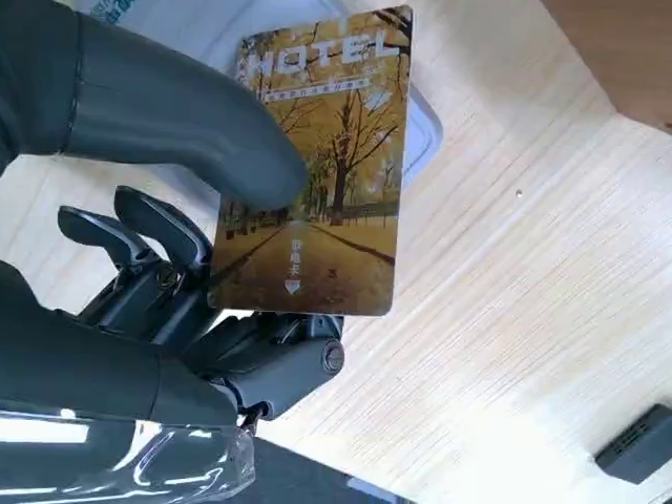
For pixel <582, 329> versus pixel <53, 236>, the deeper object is pixel <582, 329>.
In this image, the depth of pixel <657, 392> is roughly 365 mm.
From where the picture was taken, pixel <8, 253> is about 190 mm away.
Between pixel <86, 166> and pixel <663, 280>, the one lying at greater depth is pixel <663, 280>.
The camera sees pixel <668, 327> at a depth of 327 mm.
